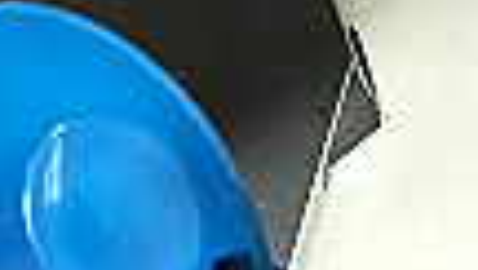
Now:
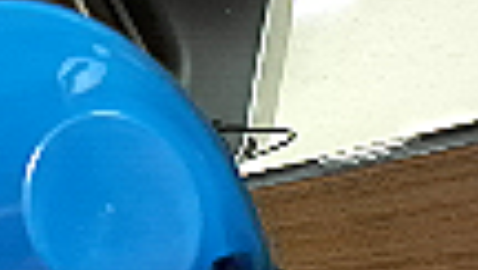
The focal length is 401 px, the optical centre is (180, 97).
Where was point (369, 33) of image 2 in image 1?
[398, 240]
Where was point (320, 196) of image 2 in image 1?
out of view
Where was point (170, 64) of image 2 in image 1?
hidden
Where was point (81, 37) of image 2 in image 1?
moved
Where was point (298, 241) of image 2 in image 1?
out of view
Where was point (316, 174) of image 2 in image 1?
out of view
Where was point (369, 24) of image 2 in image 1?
[398, 230]
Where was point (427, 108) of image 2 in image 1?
out of view
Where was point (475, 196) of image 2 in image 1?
out of view
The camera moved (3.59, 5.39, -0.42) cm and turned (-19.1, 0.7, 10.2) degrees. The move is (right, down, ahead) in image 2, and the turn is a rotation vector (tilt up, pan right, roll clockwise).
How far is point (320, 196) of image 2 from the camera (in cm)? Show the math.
Same point in image 1: out of view, so can't triangulate
Depth ~ 80.9 cm
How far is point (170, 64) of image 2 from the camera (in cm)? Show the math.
Same point in image 1: hidden, so can't triangulate
Depth ~ 44.6 cm
